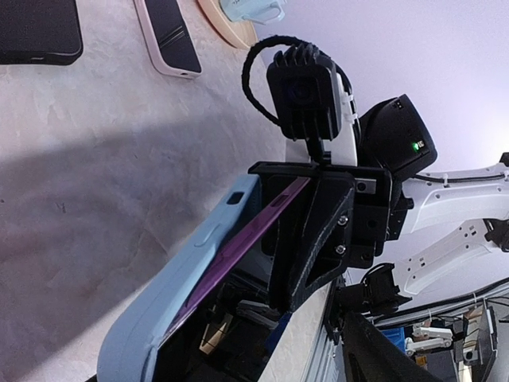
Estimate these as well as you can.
**Question:** what's the side-to-side gap from the fingers to the light blue case located at (x=128, y=354)
Answer in cm. Count right as positive.
**Answer:** -2.9

**Question:** Q: fingertip offset to the phone located at (x=170, y=47) in gripper frame (cm)? Positive means right and down and forward.
**Answer:** (-8.6, -10.8, +22.7)

